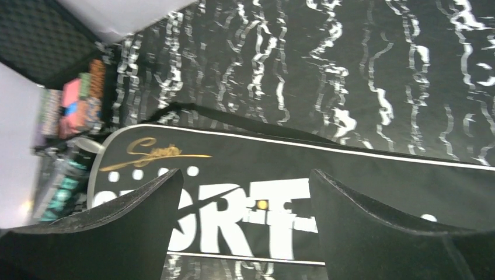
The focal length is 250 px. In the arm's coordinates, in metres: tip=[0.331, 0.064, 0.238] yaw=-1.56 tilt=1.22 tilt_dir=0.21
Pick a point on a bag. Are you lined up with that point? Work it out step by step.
Bag: pixel (244, 168)
Going straight down, the gripper lands at: (325, 202)
Error right in the picture ≈ -0.109 m
Error up in the picture ≈ 0.051 m
Picture right, in the arm's axes = (cos(yaw), sin(yaw)) = (cos(-1.56), sin(-1.56)) = (0.011, -1.000)
Picture up, in the arm's axes = (-sin(yaw), cos(yaw)) = (1.000, 0.011)
Move = error right · picture right + error up · picture up = -0.109 · (0.011, -1.000) + 0.051 · (1.000, 0.011) = (0.050, 0.110) m
Goal = tip + move = (0.331, 0.064) + (0.050, 0.110) = (0.381, 0.174) m
Length of the move = √(0.050² + 0.110²) = 0.121 m
Lined up (within 0.02 m)? 0.121 ≥ 0.02, so no
